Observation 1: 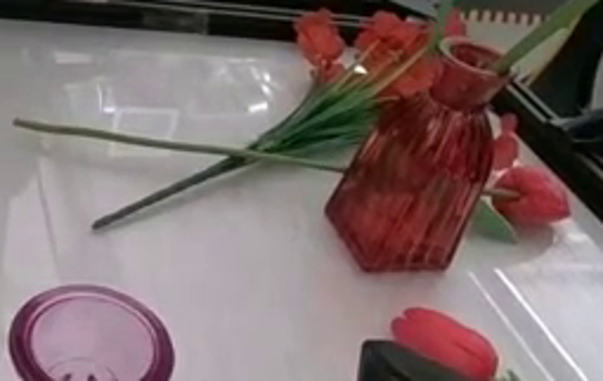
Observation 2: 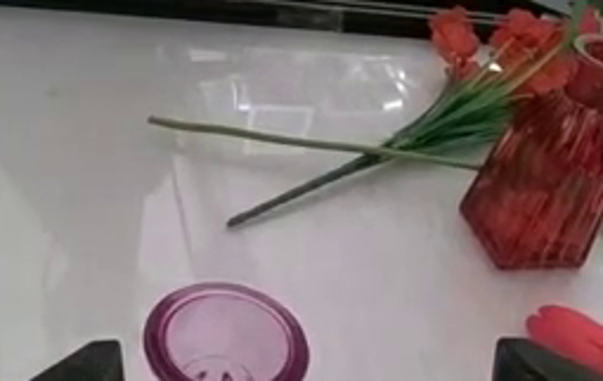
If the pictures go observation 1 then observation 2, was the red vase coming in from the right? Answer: no
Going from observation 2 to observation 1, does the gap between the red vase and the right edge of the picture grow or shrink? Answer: grow
